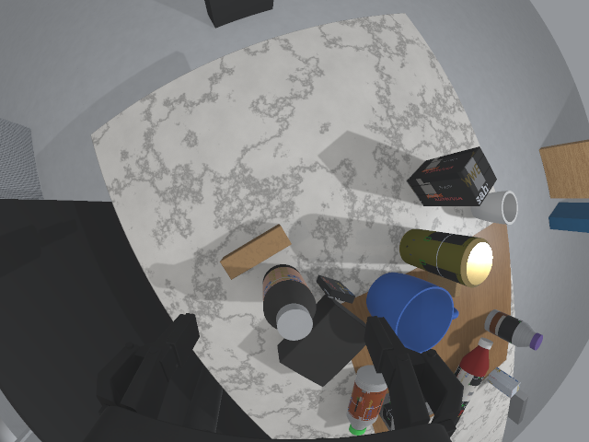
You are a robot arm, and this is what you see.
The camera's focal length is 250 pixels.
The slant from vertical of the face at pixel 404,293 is 1°.
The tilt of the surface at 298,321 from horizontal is 0°.
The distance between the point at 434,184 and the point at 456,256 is 4 inches.
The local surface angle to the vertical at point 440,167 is 0°.
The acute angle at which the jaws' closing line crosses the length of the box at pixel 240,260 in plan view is 30°.
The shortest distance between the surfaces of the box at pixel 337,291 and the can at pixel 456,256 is 4 inches.
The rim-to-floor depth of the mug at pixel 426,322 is 4 inches.
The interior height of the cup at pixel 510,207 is 3 inches.
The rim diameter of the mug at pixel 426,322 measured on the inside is 3 inches.
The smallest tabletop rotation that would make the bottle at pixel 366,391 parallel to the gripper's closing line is 85°.
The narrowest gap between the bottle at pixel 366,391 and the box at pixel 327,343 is 2 inches.
